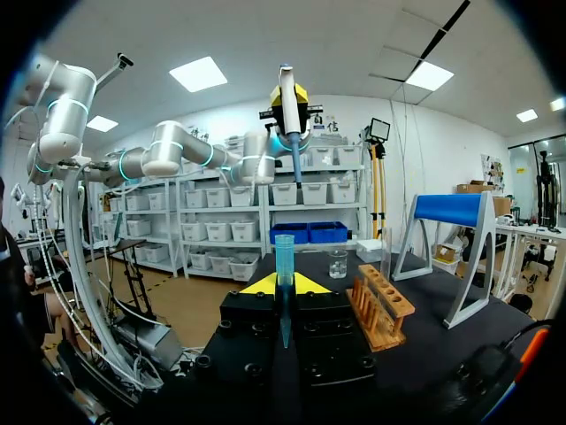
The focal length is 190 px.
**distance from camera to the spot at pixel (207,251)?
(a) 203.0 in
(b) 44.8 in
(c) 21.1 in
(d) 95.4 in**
d

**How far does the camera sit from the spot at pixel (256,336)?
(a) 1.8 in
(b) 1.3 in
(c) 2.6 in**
c

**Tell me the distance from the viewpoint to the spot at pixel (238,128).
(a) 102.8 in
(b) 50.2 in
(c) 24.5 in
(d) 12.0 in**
a

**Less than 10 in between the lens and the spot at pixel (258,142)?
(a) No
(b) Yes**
a

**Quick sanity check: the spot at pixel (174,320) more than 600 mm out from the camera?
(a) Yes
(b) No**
a

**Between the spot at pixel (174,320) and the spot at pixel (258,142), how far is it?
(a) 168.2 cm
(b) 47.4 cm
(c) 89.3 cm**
a

